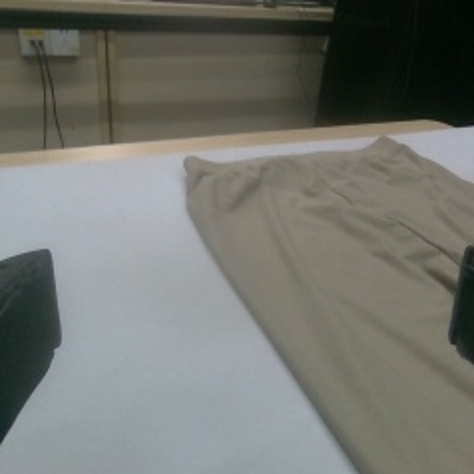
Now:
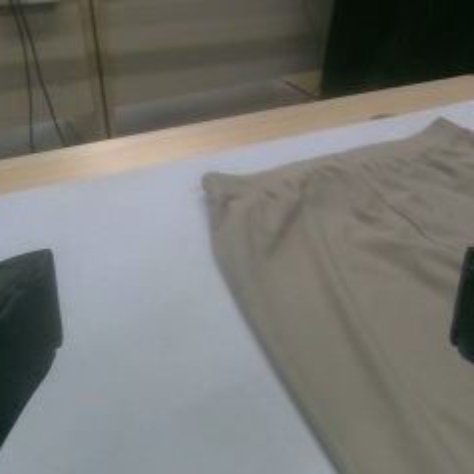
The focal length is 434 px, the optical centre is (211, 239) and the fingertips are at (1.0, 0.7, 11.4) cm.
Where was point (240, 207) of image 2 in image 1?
[211, 179]
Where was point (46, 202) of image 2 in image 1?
[56, 171]
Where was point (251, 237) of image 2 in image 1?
[217, 197]
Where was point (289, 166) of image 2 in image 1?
[255, 159]
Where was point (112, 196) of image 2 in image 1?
[109, 171]
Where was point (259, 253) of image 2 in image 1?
[223, 208]
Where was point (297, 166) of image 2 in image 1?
[261, 159]
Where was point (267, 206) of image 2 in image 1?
[233, 180]
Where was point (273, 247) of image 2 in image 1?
[235, 206]
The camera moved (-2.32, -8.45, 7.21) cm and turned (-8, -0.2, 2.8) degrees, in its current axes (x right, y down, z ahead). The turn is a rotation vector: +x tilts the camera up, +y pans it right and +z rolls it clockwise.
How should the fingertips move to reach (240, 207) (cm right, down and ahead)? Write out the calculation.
Match in image 1: (211, 179)
Lens distortion: small
Corrected for the turn = (211, 179) rotated by (8, 0.2, -2.8) degrees = (208, 116)
Shift in y = 116 - 207 = -91 px
Pixels from centre = 116 - 239 = -123 px
Depth = (focal length * move down - pixels from centre * move ahead) / shift = (434 * (-8.45) - (-123) * 7.21) / (-91) = (-3667.3 - (-886.83)) / (-91) = -2780.47 / (-91) = 30.6 cm
Right of the camera = (x - centre x) * depth / focal length = (240 - 211) * 30.6 / 434 = 2.0 cm
Down from the camera = (y - centre y) * depth / focal length = (207 - 239) * 30.6 / 434 = -2.3 cm
From the fingertips = (right, down, depth) - fingertips = (2.0, -2.3, 30.6) - (1.0, 0.7, 11.4) = (1.0, -3.0, 19.2) cm
If I closed now, would that point be between the fingertips? no
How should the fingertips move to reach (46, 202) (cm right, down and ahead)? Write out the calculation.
Match in image 1: (56, 171)
Lens distortion: small
Corrected for the turn = (56, 171) rotated by (8, 0.2, -2.8) degrees = (48, 115)
Shift in y = 115 - 202 = -87 px
Pixels from centre = 115 - 239 = -124 px
Depth = (focal length * move down - pixels from centre * move ahead) / shift = (434 * (-8.45) - (-124) * 7.21) / (-87) = (-3667.3 - (-894.04)) / (-87) = -2773.26 / (-87) = 31.9 cm
Right of the camera = (x - centre x) * depth / focal length = (46 - 211) * 31.9 / 434 = -12.1 cm
Down from the camera = (y - centre y) * depth / focal length = (202 - 239) * 31.9 / 434 = -2.7 cm
From the fingertips = (right, down, depth) - fingertips = (-12.1, -2.7, 31.9) - (1.0, 0.7, 11.4) = (-13.1, -3.4, 20.5) cm
If I closed now, would that point be between the fingertips? no
